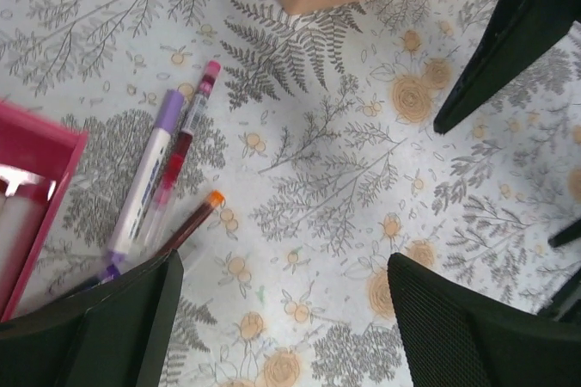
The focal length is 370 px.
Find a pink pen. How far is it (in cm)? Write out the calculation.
Pixel: (153, 234)
Edges: (147, 247), (208, 63)
Span in pixels = √((208 - 147)² + (247 - 63)²) = 194 px
Actual span ≈ 13.8 cm
Depth = focal length · actual span / span in pixels = 370 · 13.8 / 194 = 26.3 cm
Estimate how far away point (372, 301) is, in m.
0.296
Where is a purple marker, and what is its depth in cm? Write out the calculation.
Pixel: (125, 232)
Edges: (113, 263), (179, 92)
Span in pixels = √((179 - 113)² + (263 - 92)²) = 183 px
Actual span ≈ 12.4 cm
Depth = focal length · actual span / span in pixels = 370 · 12.4 / 183 = 25.1 cm
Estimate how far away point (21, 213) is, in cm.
13.5
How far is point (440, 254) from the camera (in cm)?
32.2
